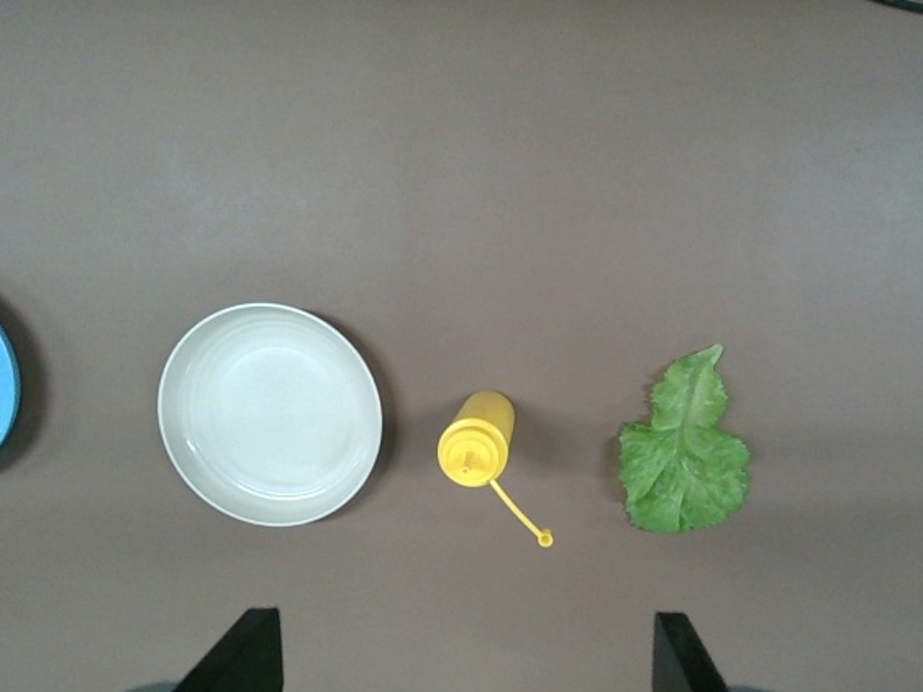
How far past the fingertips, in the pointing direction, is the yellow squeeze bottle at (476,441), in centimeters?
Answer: approx. 25.5 cm
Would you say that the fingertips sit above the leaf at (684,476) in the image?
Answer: no
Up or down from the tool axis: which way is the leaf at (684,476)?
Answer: down
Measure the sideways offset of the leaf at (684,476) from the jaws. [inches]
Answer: right 6.3 in
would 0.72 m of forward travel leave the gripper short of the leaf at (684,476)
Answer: no
